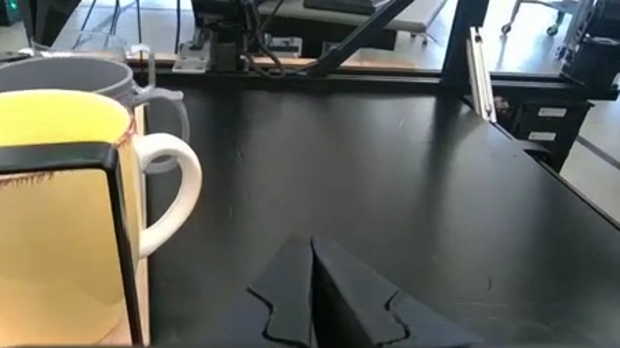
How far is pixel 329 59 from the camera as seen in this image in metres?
0.696

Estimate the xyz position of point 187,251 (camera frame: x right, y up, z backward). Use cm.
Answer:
(-9.4, -6.0, -33.2)

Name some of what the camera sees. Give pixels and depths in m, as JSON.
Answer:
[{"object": "orange cup", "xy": [22, 231], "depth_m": 0.144}]

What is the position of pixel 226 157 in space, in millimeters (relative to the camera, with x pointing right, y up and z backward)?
(-90, 17, -465)

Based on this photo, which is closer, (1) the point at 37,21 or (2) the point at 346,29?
(1) the point at 37,21

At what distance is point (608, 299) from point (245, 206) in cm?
29.0

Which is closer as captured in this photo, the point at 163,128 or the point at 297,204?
the point at 297,204

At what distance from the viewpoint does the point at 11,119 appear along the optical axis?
19.2cm

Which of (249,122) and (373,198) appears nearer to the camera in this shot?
(373,198)

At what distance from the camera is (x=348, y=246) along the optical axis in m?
0.362

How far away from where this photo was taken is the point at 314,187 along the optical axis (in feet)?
1.421

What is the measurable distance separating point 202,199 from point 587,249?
0.336 m

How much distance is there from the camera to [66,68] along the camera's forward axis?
28.5 cm

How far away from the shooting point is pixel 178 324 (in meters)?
0.273

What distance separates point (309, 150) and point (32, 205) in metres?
0.374

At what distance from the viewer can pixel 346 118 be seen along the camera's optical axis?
1.944 feet

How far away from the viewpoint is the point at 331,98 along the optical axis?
2.130 ft

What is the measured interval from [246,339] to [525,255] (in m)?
0.373
